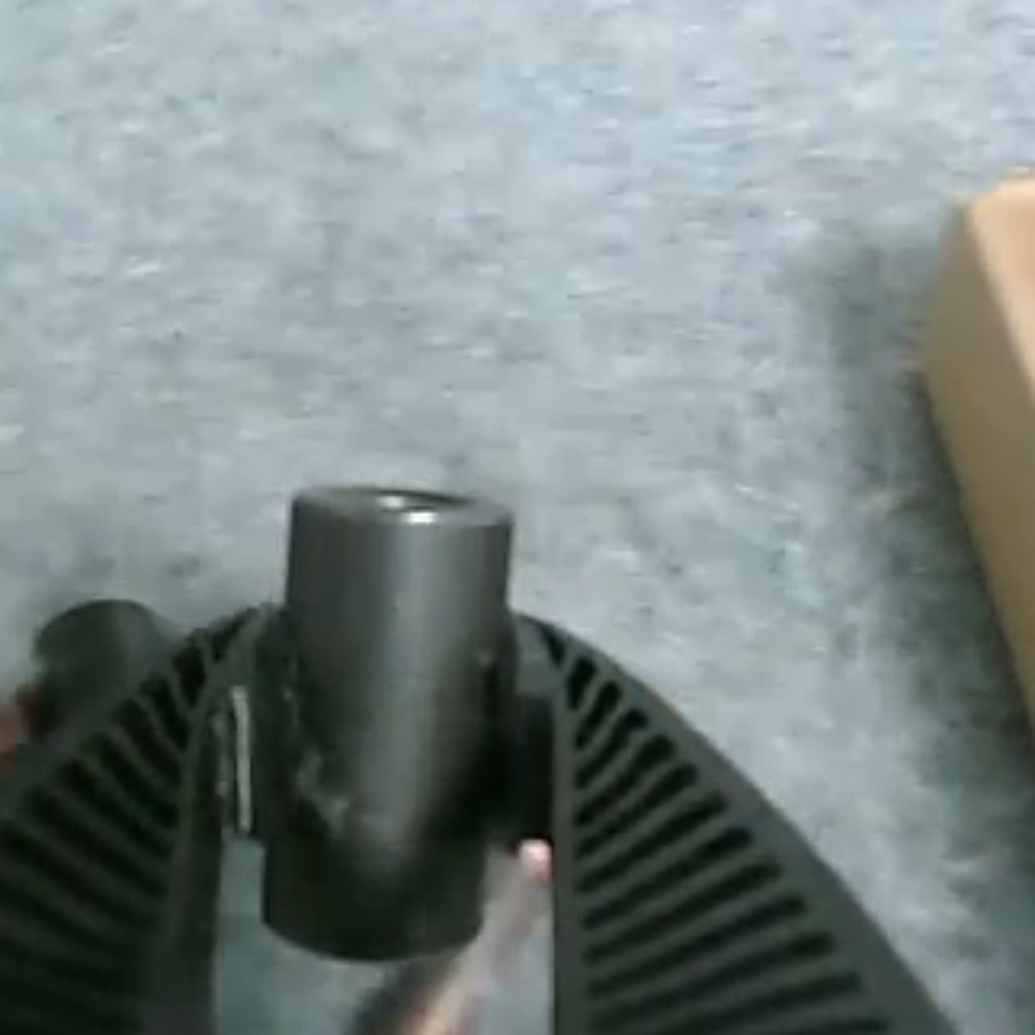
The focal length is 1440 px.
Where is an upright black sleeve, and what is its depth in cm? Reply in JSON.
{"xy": [379, 709], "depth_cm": 11.5}
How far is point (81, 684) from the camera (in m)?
0.200
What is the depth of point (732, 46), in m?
0.325
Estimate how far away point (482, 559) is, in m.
0.118
